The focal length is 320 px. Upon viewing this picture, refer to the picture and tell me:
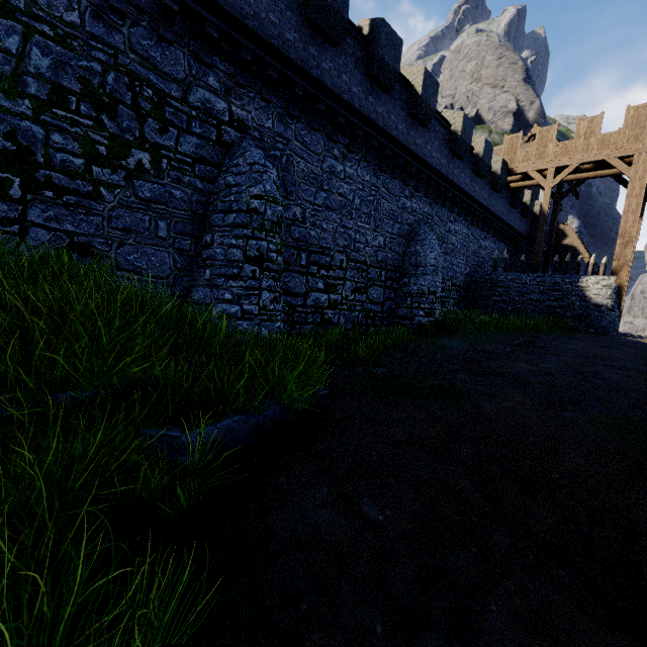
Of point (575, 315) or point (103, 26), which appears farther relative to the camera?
point (575, 315)

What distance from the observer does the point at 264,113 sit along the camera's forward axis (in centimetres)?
995

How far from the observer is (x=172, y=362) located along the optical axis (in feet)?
12.2

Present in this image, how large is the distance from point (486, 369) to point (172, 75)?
11323 millimetres

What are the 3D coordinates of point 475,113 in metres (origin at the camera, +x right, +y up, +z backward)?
(35.95, 49.56, -76.44)

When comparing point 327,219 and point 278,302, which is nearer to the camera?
point 278,302

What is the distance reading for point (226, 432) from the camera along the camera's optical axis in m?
4.10

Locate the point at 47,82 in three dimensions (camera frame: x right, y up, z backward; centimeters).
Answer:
(-562, 490, -657)

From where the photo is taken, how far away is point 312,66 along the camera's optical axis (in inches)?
406

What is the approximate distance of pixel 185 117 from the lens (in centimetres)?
844

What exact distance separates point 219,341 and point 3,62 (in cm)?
700

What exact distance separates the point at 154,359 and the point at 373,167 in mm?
13011

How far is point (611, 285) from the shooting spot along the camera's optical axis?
17.2 metres

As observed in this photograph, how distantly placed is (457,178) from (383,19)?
8.79 m

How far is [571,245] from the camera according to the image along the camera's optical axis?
90.3 ft

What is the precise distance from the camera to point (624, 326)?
2026 inches

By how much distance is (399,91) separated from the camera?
13438mm

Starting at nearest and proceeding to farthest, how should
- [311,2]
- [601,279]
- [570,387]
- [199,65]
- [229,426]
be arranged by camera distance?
[229,426] → [570,387] → [199,65] → [311,2] → [601,279]

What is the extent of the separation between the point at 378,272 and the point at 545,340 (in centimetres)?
757

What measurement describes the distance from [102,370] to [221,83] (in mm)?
9100

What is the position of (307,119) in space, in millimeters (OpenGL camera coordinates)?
(-537, 6981, -11086)

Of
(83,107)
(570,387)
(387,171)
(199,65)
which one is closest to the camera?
(83,107)

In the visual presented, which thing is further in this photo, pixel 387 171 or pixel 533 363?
pixel 387 171
